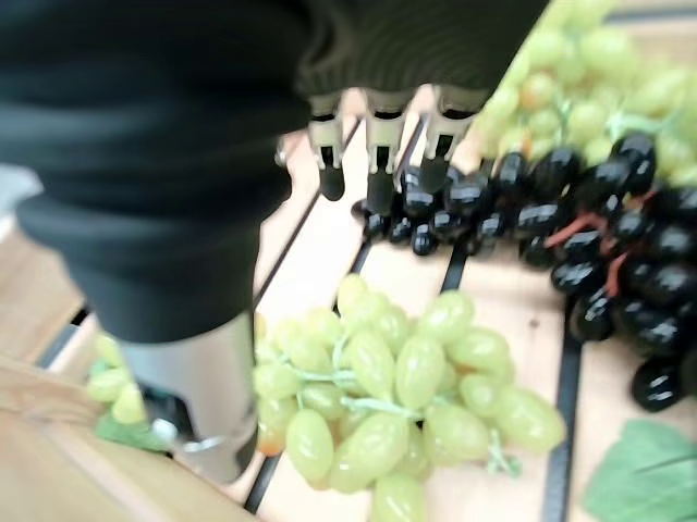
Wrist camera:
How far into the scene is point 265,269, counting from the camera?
I'd estimate 28.0 cm.

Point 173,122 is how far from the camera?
It's about 4.3 cm away.

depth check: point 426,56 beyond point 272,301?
nope

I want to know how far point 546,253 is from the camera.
Close to 18.6 cm.

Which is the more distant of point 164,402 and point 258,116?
I think point 164,402.

